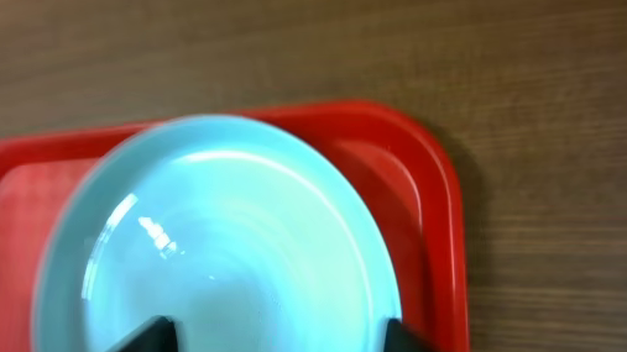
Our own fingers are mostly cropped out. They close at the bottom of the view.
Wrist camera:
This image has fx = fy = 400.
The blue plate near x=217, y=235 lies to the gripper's left.
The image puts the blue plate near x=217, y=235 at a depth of 0.202 meters.
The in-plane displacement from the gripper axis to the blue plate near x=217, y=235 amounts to 0.031 meters to the left and 0.034 meters down.
